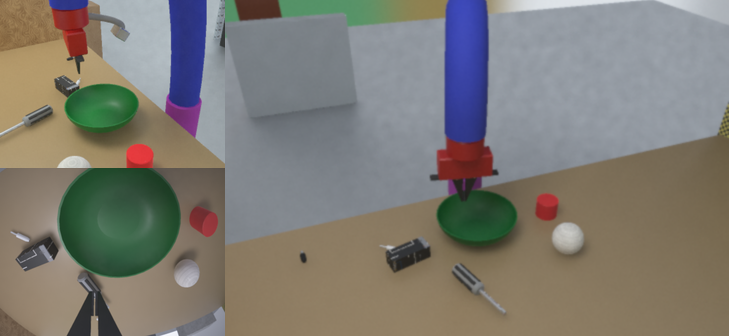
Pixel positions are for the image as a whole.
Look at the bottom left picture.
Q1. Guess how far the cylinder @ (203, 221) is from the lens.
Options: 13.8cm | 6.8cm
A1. 13.8cm

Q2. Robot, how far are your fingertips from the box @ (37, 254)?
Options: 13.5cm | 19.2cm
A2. 13.5cm

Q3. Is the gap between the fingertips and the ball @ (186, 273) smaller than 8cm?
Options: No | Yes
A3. No

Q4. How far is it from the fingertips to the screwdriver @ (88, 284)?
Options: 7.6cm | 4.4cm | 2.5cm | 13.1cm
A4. 13.1cm

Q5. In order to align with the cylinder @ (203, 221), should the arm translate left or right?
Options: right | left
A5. right

